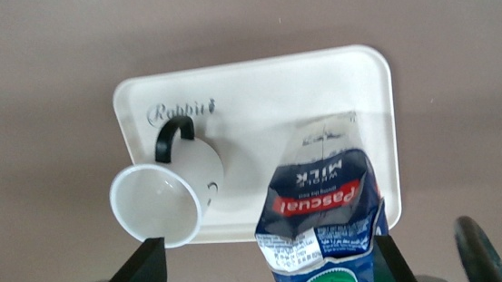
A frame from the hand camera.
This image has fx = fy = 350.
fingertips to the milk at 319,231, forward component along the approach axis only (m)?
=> 0.020 metres
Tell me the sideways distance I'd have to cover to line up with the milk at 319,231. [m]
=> 0.025 metres to the right
